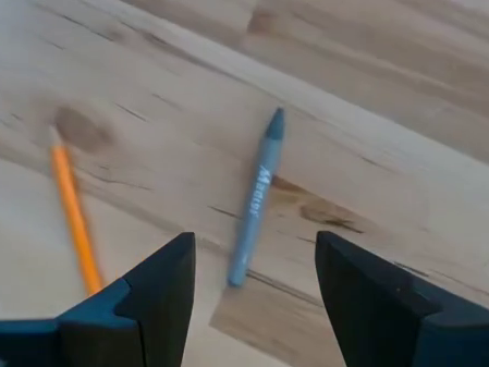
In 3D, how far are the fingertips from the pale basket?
no pale basket visible

At which pixel can you see the grey crayon, and how far away, in centimeters?
(255, 203), 16.9cm

